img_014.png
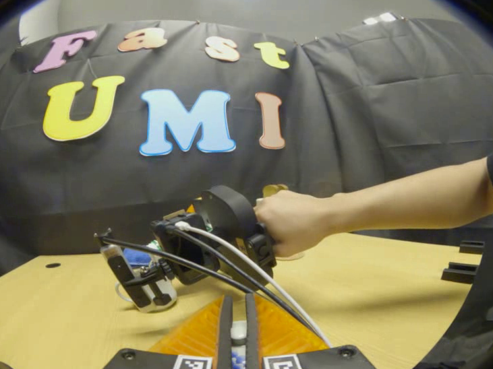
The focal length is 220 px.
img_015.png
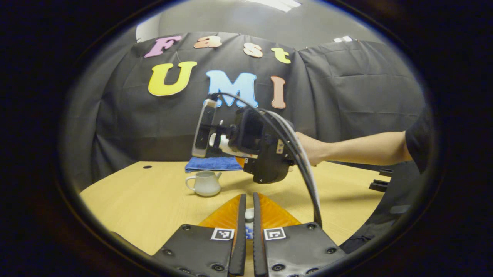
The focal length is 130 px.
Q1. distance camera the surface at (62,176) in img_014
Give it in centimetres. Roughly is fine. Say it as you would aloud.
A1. fifty-nine centimetres

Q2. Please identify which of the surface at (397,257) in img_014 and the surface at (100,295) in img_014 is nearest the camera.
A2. the surface at (100,295) in img_014

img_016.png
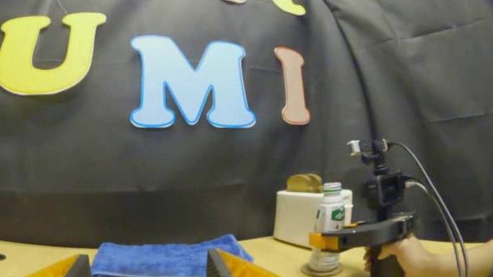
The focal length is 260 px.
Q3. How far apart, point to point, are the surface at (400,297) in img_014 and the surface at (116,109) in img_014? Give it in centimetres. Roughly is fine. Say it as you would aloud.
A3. one hundred nine centimetres

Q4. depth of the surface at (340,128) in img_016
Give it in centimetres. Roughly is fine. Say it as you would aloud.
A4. one hundred two centimetres

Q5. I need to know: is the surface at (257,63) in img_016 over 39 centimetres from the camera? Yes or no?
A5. yes

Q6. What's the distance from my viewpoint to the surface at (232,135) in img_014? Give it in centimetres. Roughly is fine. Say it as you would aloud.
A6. ninety-three centimetres

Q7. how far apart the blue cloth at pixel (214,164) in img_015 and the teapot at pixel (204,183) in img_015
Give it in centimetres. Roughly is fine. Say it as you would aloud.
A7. twenty-eight centimetres

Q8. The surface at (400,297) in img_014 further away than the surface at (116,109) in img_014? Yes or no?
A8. no

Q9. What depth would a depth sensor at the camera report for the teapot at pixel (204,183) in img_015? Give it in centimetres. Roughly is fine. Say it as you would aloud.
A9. thirty-three centimetres

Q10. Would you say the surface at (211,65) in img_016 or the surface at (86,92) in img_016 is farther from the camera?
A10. the surface at (211,65) in img_016

